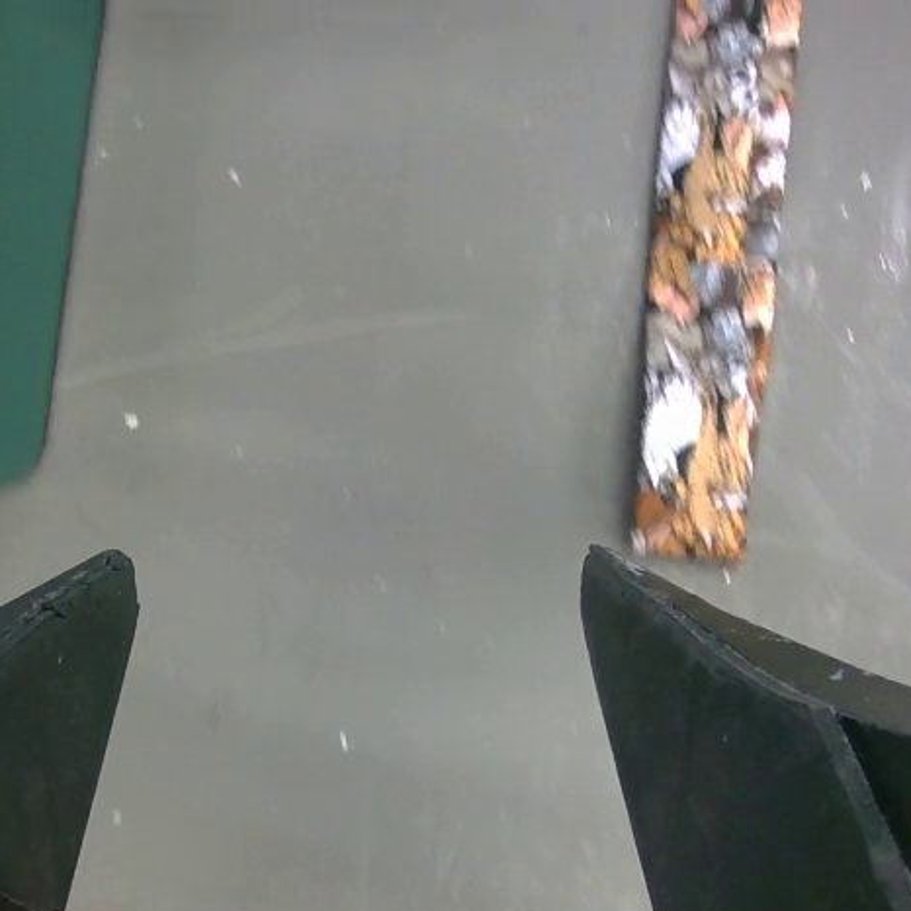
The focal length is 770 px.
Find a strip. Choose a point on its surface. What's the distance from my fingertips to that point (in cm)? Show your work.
Where the fingertips would meet: at (355, 569), depth ≈ 14.9 cm
Strip: at (734, 47), depth ≈ 27.7 cm
Forward = object depth - fingertip depth = 27.7 - 14.9 = 12.8 cm
Right of the fingertips ≈ 14.0 cm
Down from the fingertips ≈ -17.4 cm
Straight-line distance = √(forward² + right² + down²) = √(12.8² + 14.0² + (-17.4)²) = 25.7 cm
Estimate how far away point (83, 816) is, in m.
0.122
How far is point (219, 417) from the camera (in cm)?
32.0
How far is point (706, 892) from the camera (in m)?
0.095
